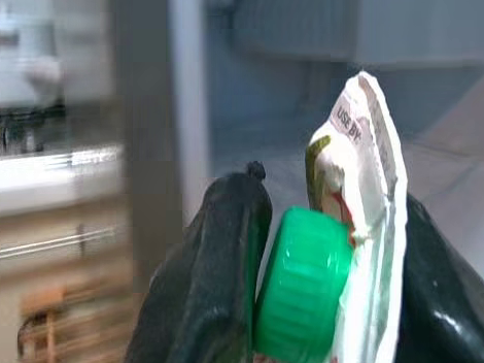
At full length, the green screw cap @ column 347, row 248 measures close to 2.7 cm.
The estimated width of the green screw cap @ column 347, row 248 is 1.4 cm.
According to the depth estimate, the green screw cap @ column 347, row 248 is 7.7 cm from the camera.
